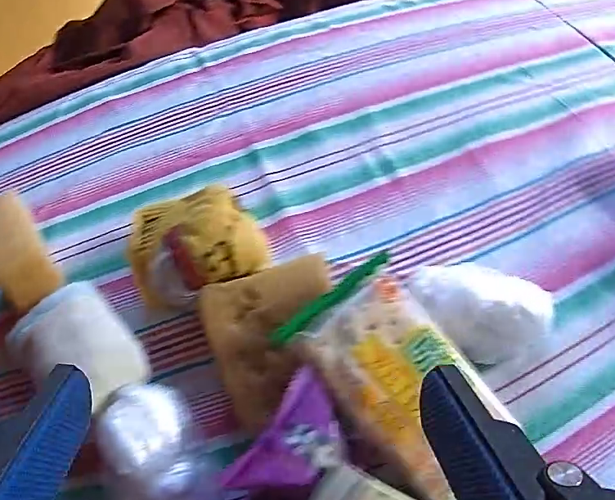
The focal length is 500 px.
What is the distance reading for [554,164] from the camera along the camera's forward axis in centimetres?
30.1

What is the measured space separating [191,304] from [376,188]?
0.130 metres

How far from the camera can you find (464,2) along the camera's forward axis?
429mm

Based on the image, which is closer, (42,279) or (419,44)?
(42,279)

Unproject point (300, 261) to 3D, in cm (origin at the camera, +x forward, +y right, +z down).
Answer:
(22.9, -0.3, 0.5)

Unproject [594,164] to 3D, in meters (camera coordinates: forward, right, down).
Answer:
(0.296, 0.196, -0.055)

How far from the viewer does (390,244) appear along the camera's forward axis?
277 millimetres

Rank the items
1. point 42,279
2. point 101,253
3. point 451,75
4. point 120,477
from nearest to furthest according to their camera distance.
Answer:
point 120,477, point 42,279, point 101,253, point 451,75

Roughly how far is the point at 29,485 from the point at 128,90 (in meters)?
0.376

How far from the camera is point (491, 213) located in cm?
28.3

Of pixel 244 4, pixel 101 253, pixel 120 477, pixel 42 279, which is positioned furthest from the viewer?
pixel 244 4

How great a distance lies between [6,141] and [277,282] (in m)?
0.305

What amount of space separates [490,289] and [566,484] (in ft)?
0.482

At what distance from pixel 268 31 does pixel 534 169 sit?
26.2 centimetres

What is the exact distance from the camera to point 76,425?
0.100 metres

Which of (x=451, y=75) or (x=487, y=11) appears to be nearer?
(x=451, y=75)

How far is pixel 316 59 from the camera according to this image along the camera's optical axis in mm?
388

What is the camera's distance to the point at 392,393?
0.187 m

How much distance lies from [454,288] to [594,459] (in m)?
0.109

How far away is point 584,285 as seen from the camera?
246mm

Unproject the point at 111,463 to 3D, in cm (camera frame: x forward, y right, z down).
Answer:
(18.1, -7.8, 8.9)

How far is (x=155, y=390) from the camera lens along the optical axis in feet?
0.646

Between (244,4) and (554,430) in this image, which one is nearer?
(554,430)
